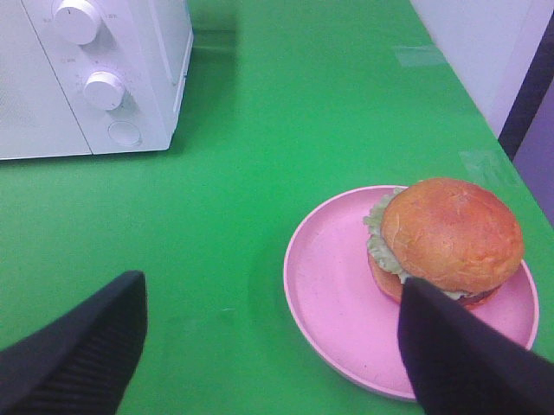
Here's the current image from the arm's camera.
When the point at (79, 283) and the point at (100, 384) are compared by distance to the camera, the closer is the point at (100, 384).
When the point at (503, 264) and the point at (34, 321) are compared by distance to the camera, the closer is the point at (503, 264).
When the point at (132, 362) and the point at (318, 344) are compared by distance to the camera, the closer is the point at (132, 362).
The point at (426, 213) is at a depth of 0.323 meters.
A straight line from the point at (34, 321) to the point at (503, 264) would be 0.392 meters long.
The vector from the point at (318, 344) to the point at (132, 362) has a length of 0.267 meters.
